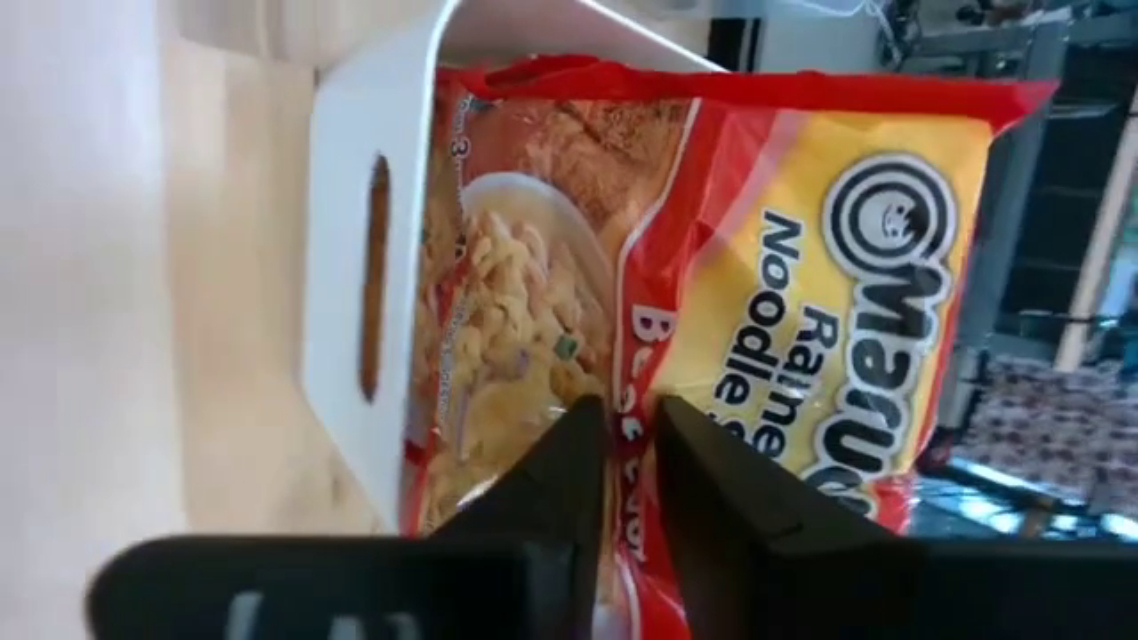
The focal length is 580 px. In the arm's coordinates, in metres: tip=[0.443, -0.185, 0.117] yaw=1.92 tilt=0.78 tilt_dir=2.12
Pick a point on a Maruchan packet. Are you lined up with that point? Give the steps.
Maruchan packet: at (713, 304)
Going straight down, the gripper lands at: (356, 320)
Gap right in the image: about 0.009 m
Gap up in the image: about 0.023 m
Image right, in the arm's axes = (cos(yaw), sin(yaw)) = (cos(1.92), sin(1.92)) = (-0.342, 0.940)
Image up, in the arm's axes = (-sin(yaw), cos(yaw)) = (-0.940, -0.342)
Move = gap right * image right + gap up * image up = 0.009 * (-0.342, 0.940) + 0.023 * (-0.940, -0.342) = (-0.025, 0.001) m
New position = tip + move = (0.443, -0.185) + (-0.025, 0.001) = (0.418, -0.184) m
Length of the move = sqrt((-0.025)^2 + 0.001^2) = 0.025 m
Lined up (within 0.02 m)? 0.025 >= 0.02, so no
